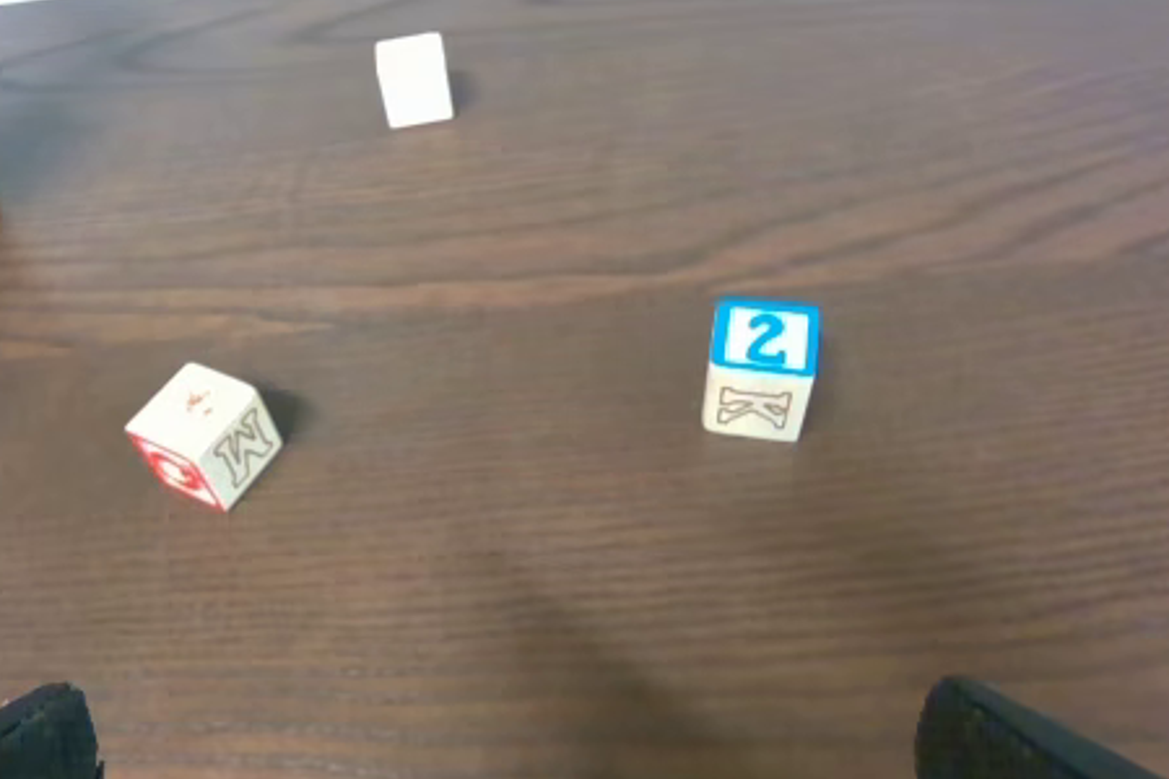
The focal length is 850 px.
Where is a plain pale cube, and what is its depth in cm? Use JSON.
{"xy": [411, 66], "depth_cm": 38.6}
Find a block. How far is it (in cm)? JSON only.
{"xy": [203, 429], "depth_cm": 25.2}
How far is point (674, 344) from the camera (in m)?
0.291
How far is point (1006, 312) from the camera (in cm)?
28.2
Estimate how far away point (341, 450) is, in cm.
27.9
